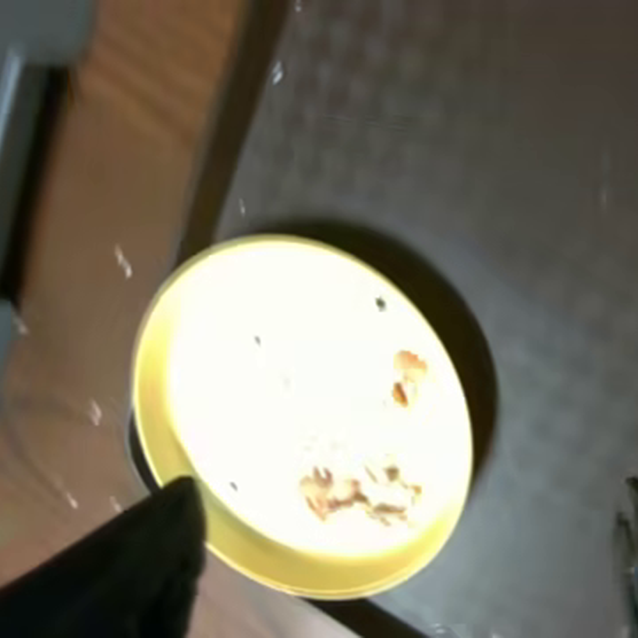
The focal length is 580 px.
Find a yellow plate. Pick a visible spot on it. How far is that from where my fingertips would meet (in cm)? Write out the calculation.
Where the fingertips would meet: pixel (401, 527), depth ~ 9.5 cm
Yellow plate: pixel (275, 295), depth ~ 29.0 cm
Forward = object depth - fingertip depth = 29.0 - 9.5 = 19.5 cm
Right of the fingertips ~ -6.4 cm
Down from the fingertips ~ -4.6 cm
Total distance = sqrt(forward**2 + right**2 + down**2) = sqrt(19.5**2 + (-6.4)**2 + (-4.6)**2) = 21.0 cm
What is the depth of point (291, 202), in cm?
28.3
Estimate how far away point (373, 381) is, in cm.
28.4
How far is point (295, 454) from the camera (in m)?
0.305
